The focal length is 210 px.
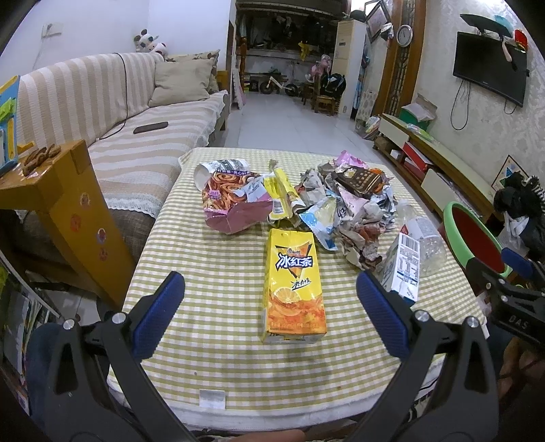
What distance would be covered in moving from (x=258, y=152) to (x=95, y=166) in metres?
0.561

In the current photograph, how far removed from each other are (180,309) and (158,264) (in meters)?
0.070

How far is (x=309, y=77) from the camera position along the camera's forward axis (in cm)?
306.4

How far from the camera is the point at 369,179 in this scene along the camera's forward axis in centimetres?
30.0

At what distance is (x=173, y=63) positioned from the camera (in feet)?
3.909

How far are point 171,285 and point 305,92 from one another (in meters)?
3.972

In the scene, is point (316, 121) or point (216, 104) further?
point (316, 121)

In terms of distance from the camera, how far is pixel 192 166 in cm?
41.6

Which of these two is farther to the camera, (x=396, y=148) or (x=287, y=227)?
(x=396, y=148)

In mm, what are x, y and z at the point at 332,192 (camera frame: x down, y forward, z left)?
(-31, 303, -91)

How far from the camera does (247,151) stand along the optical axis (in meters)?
0.495

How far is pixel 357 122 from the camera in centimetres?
224.1

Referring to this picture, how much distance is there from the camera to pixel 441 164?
106.2cm

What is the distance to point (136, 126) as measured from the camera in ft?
2.686

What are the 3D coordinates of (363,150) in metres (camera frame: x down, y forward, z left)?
(-0.626, 1.873, -0.910)

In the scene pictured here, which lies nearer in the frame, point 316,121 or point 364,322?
point 364,322

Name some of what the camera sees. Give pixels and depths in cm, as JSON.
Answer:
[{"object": "yellow iced-tea carton", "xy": [292, 285], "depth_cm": 19.9}]

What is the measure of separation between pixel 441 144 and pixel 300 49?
359.2 cm
